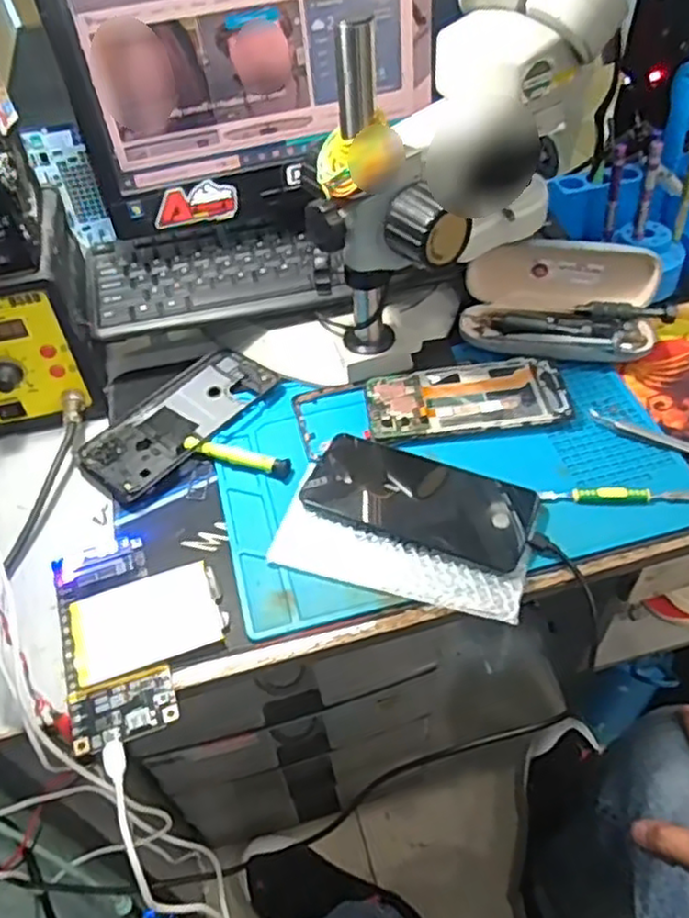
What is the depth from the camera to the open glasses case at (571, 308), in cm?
59.3
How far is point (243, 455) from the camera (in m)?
0.539
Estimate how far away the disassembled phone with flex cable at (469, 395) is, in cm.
56.8
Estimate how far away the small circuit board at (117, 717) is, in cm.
42.2
